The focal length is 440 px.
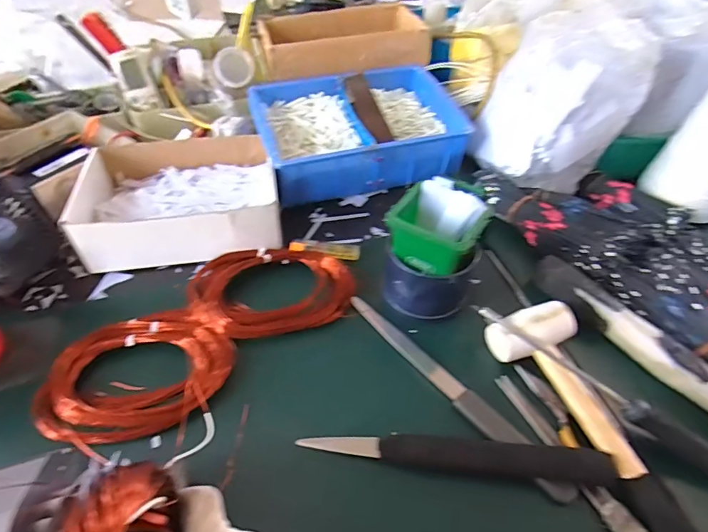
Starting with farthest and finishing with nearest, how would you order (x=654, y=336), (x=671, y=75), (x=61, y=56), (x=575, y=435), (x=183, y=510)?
(x=61, y=56)
(x=671, y=75)
(x=654, y=336)
(x=575, y=435)
(x=183, y=510)

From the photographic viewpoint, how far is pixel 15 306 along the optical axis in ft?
1.657

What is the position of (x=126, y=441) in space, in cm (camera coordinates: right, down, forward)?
(-20.8, 16.0, 39.2)

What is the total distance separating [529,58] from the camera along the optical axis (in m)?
0.612

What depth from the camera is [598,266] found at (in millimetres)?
518

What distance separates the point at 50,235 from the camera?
55.8 centimetres

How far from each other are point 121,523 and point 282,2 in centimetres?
136.8

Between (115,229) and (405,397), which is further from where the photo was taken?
(115,229)

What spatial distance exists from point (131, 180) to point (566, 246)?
0.602 m

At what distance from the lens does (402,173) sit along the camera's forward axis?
25.63 inches

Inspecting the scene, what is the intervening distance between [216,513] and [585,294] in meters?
0.420

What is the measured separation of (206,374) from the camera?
0.427 metres

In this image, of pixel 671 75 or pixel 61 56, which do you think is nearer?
pixel 671 75

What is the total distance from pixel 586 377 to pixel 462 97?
0.537 metres

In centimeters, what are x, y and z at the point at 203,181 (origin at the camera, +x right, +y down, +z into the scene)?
(-21.2, -11.8, 61.6)

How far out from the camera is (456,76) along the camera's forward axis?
79.2 cm

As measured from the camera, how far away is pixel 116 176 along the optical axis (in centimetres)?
62.2

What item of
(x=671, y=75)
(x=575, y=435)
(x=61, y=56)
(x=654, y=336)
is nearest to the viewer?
(x=575, y=435)

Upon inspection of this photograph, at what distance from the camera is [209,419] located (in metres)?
0.391

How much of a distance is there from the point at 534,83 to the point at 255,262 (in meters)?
0.444

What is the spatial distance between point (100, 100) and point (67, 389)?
549mm

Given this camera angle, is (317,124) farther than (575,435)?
Yes

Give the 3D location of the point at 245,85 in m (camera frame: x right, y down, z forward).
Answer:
(-0.168, -0.279, 0.678)
